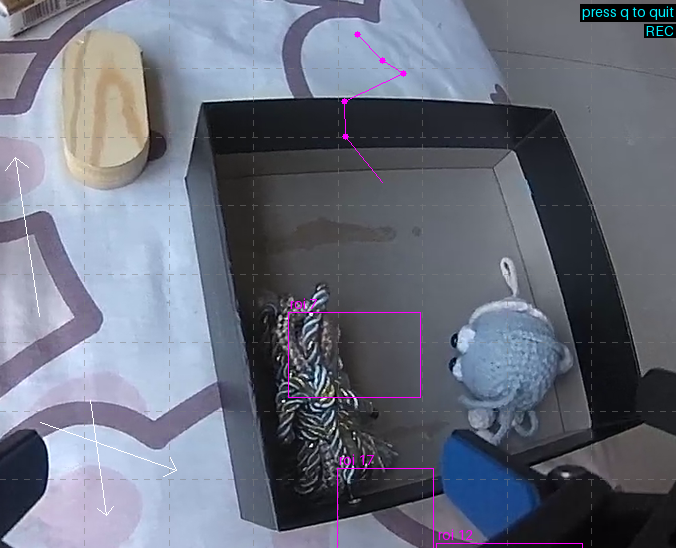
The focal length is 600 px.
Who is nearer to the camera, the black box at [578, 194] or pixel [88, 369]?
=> pixel [88, 369]
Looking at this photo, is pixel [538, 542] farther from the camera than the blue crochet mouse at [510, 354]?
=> No
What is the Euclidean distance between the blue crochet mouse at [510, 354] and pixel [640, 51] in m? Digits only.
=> 0.792
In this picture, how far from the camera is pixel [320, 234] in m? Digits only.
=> 0.316
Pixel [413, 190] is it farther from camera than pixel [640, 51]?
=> No
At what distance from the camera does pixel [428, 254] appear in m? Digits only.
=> 0.335
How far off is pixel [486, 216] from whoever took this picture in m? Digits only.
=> 0.359
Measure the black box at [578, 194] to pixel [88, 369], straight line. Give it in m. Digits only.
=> 0.268
